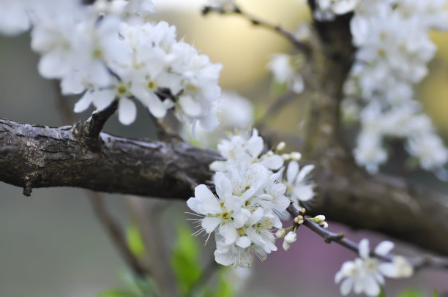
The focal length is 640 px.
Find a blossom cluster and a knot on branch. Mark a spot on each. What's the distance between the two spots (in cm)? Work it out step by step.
Blossom cluster: pixel (248, 199), depth: about 20.6 cm
Knot on branch: pixel (94, 126), depth: about 22.0 cm
Offset across the image: about 5.7 cm
Depth offset = 22.0 - 20.6 = 1.4 cm
Straight-line distance = sqrt(offset across the image^2 + depth offset^2) = sqrt(5.7^2 + 1.4^2) = 5.9 cm
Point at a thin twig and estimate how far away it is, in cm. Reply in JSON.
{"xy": [262, 24], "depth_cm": 32.4}
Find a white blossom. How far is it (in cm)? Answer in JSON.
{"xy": [245, 153], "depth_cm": 22.6}
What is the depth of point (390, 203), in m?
0.331
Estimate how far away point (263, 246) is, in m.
0.205
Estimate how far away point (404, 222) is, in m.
0.335
